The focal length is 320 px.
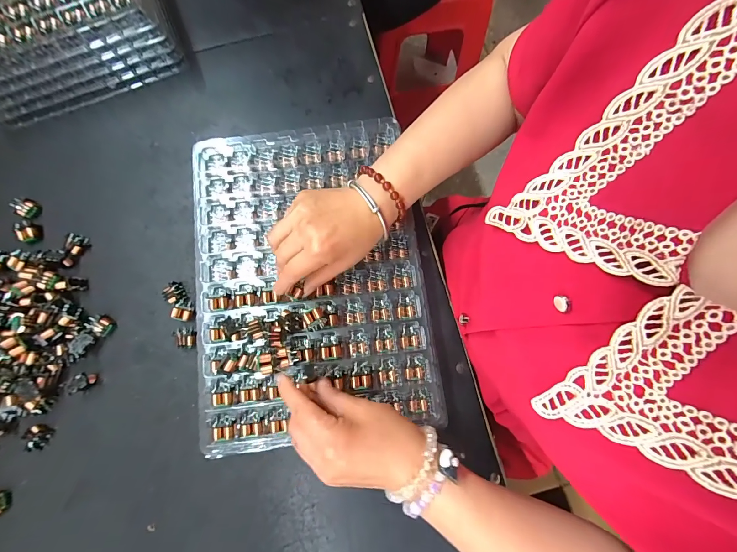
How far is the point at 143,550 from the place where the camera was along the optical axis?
0.320 metres

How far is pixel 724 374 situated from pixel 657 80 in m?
0.136

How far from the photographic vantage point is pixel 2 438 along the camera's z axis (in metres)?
0.337

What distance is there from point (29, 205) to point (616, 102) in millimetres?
575

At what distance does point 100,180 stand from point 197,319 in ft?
0.769

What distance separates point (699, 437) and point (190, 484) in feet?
1.328

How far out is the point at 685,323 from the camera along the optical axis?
0.484 feet

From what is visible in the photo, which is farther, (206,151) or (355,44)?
(355,44)

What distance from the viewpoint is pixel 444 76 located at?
48.70 inches

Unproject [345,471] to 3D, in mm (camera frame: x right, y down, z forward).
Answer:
(-16, 140, 230)

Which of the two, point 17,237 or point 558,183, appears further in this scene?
point 17,237

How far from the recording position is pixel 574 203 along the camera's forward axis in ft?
0.631

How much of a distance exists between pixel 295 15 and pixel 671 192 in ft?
1.634

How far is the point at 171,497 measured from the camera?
1.081 feet

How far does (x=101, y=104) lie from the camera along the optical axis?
42.3 cm

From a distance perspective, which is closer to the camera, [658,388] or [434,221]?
[658,388]

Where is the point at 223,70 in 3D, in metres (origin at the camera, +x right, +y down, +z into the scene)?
(-0.190, -0.269, 0.422)

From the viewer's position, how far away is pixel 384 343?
0.341m

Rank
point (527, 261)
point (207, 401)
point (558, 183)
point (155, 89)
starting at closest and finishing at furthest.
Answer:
point (558, 183), point (527, 261), point (207, 401), point (155, 89)

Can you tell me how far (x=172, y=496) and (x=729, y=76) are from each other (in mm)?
506

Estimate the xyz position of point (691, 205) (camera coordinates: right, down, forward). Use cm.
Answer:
(15.1, -3.3, 15.1)

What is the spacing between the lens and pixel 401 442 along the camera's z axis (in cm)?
24.1

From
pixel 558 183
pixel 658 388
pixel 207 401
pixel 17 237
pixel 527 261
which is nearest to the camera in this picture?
pixel 658 388
